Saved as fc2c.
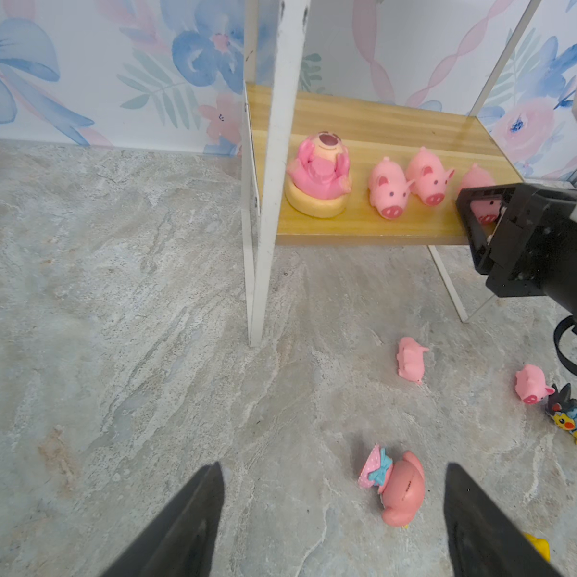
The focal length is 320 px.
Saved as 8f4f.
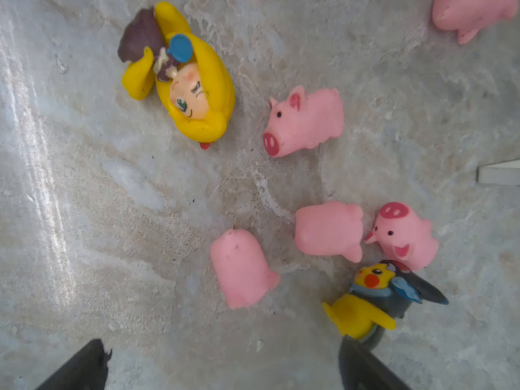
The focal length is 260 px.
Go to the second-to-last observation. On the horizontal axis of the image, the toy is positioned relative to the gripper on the right.
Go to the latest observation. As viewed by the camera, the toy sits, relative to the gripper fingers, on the right.
